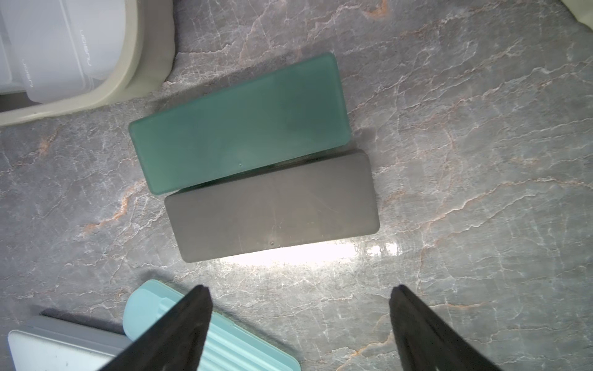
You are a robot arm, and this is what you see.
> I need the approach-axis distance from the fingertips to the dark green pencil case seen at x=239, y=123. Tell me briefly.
Roughly 11.2 cm ahead of the tips.
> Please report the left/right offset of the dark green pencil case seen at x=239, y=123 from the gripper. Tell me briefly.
Probably 4.9 cm left.
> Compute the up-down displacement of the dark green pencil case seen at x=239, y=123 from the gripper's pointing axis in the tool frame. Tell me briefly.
Target offset 5.1 cm up.
